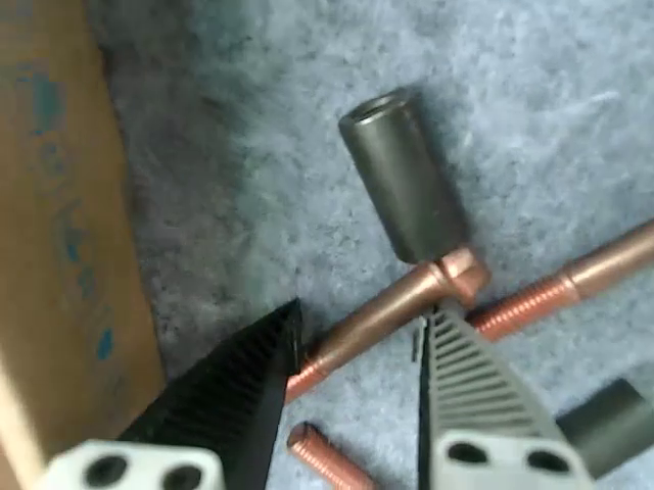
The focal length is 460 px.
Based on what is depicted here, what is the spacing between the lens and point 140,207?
0.356ft

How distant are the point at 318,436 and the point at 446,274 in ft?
0.229

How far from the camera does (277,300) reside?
0.394ft

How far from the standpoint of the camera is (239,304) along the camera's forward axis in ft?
0.394

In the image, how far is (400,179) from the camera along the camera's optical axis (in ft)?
0.305

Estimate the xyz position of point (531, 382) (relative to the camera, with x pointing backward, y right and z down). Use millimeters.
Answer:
(-135, 60, 40)

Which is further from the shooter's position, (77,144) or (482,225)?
(482,225)

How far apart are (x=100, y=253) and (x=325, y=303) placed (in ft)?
0.181

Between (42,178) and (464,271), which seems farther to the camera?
(464,271)

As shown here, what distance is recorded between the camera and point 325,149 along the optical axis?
0.104 m

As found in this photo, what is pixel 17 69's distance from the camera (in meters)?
0.068

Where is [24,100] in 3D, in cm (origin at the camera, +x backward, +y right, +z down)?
(-6.9, -4.6, -2.2)

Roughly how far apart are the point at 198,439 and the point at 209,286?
1.71 inches

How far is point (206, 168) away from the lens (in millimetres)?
105

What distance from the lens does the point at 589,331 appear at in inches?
5.04

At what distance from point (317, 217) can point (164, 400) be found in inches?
2.03

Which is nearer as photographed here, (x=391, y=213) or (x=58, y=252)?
(x=58, y=252)

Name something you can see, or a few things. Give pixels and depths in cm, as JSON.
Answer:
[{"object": "black sleeve", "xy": [404, 179], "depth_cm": 9.3}, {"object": "box wall", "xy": [50, 254], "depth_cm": 7.4}, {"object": "copper bolt", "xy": [384, 306], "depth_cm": 11.1}]
